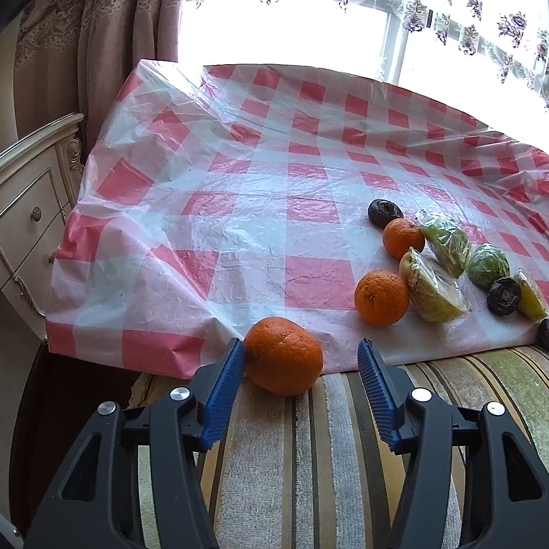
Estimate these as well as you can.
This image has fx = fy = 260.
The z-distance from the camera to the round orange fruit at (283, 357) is 4.7 inches.
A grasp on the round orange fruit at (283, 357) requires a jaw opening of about 1.7 inches.
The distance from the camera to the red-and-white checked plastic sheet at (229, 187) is 11.7 inches.
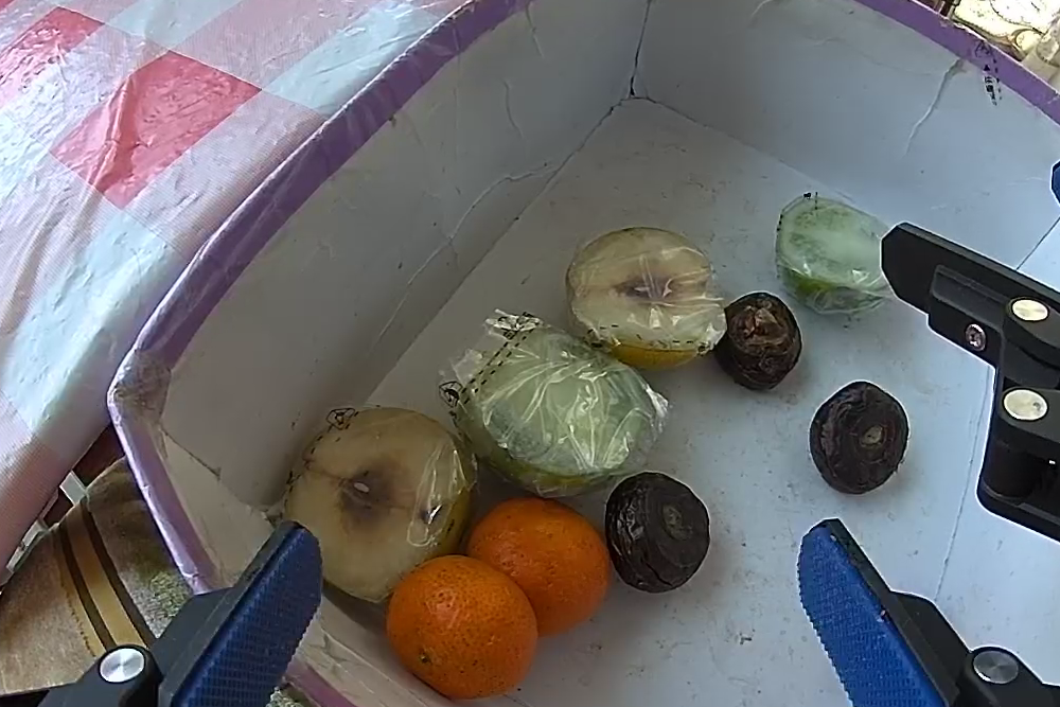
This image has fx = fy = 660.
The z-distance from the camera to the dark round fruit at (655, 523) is 7.9 inches.
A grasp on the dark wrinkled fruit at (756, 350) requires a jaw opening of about 1.4 inches.
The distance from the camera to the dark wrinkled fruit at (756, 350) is 9.7 inches.
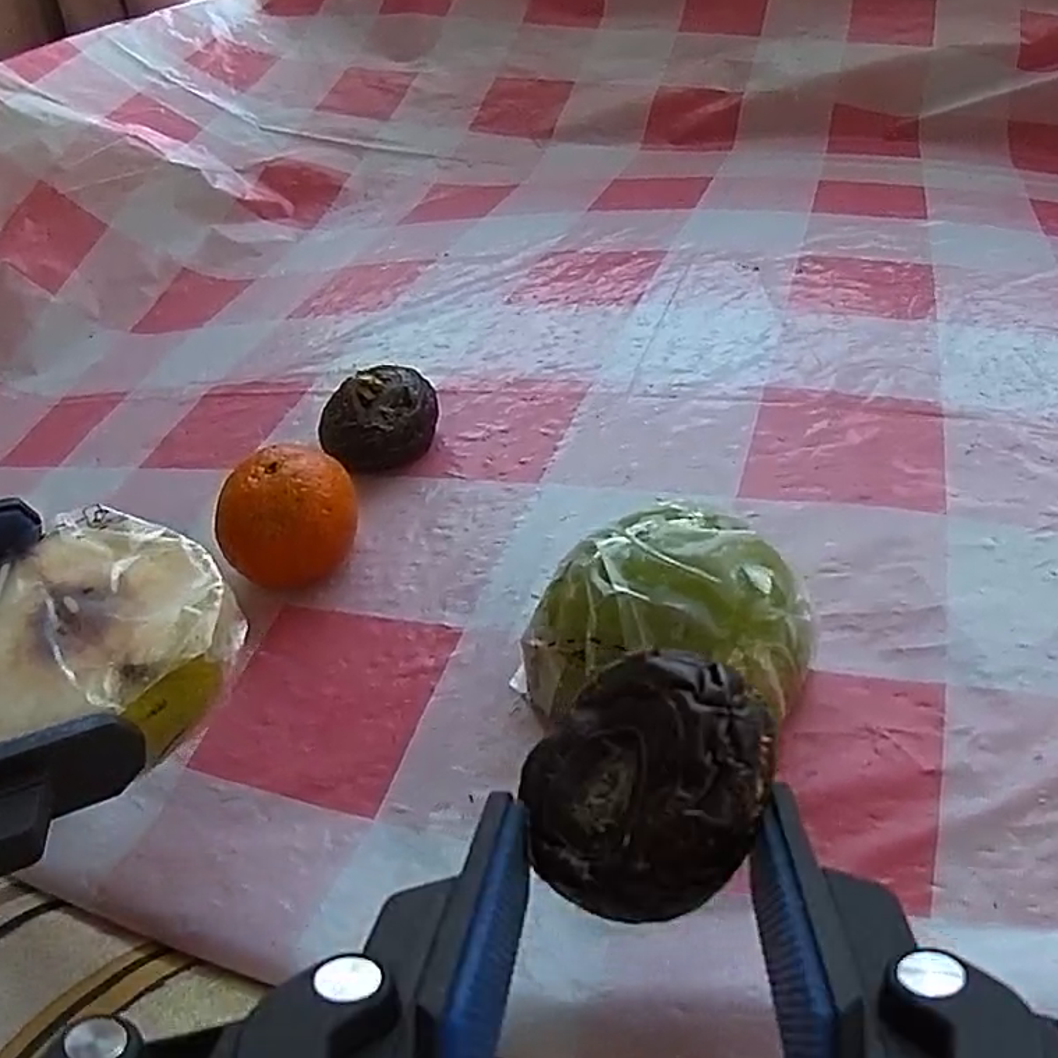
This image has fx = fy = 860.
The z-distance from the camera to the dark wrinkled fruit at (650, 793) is 4.4 inches.
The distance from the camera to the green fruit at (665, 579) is 6.5 inches.
